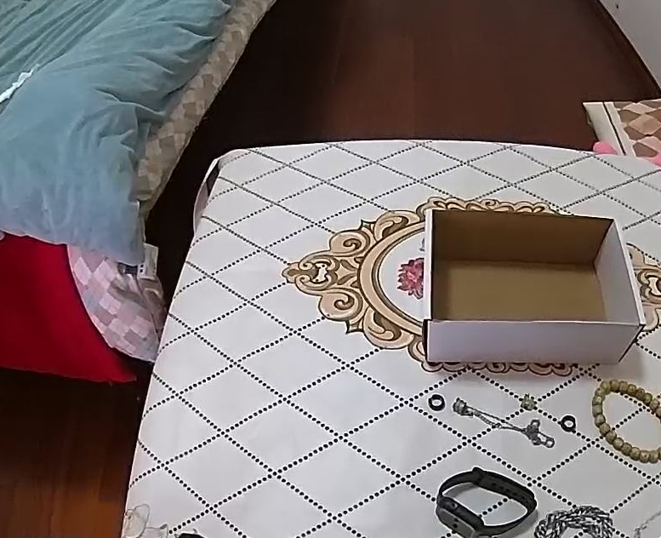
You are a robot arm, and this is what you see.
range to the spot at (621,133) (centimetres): 95
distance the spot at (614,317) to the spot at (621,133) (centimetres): 71
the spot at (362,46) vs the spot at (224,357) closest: spot at (224,357)
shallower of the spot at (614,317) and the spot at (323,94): spot at (614,317)
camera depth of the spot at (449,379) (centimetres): 44
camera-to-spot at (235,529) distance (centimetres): 39
